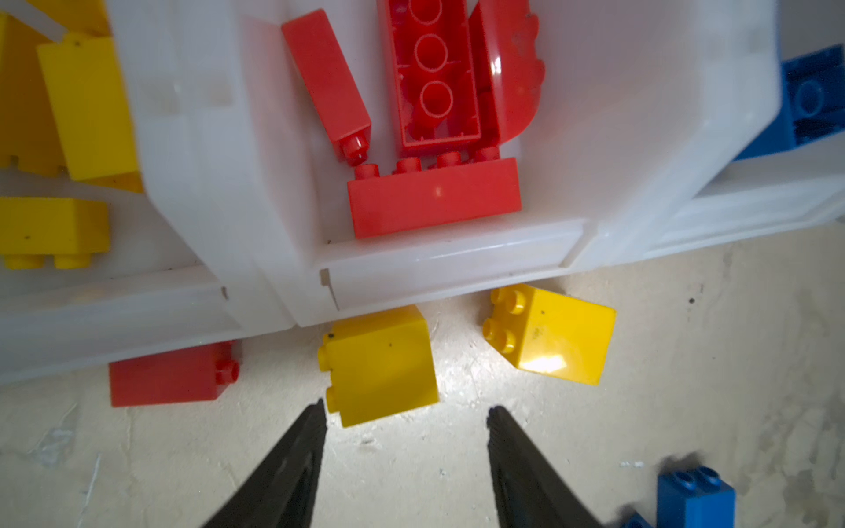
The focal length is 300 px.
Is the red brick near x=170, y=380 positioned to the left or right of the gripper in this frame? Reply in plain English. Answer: Left.
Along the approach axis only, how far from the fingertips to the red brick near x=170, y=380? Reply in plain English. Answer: The red brick near x=170, y=380 is 0.8 in ahead.
